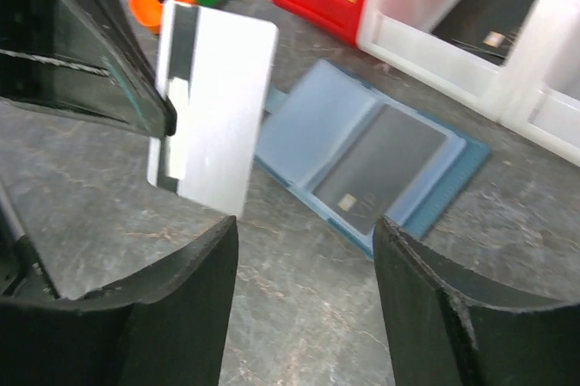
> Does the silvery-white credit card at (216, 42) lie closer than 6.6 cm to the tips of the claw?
nope
